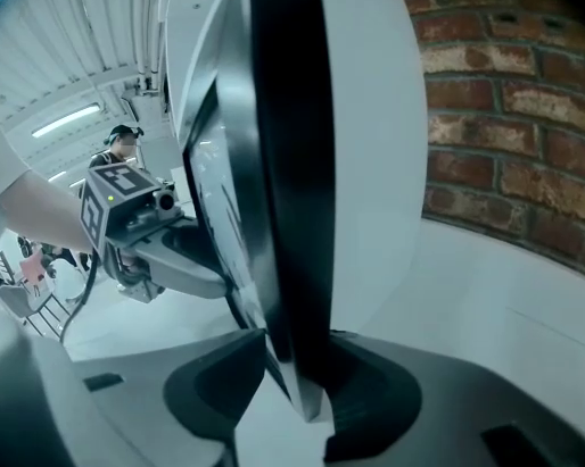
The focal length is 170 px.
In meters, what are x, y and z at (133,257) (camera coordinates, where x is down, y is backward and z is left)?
(0.020, -0.127, 0.150)

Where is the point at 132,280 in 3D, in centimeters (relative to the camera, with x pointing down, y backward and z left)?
(4.9, -14.5, 17.8)

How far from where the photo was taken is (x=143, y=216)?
0.140m

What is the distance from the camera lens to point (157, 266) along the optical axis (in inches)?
4.97

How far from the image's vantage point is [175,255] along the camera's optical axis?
134mm

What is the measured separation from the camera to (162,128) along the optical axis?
226.1 centimetres

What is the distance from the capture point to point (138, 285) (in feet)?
0.505

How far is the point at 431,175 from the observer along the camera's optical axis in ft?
0.790

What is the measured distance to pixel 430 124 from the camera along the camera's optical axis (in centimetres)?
20.9

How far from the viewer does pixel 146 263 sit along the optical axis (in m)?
0.134

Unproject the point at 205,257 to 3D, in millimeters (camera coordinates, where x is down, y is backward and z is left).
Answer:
(27, -183, 100)

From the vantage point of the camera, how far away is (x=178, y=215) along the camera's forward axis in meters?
0.182
